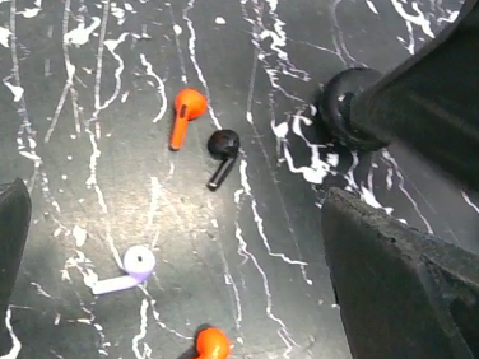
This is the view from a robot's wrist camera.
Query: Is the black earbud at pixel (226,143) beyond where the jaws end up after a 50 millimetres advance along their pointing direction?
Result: yes
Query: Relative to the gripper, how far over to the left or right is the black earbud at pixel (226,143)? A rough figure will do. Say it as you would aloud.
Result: right by twenty-seven millimetres
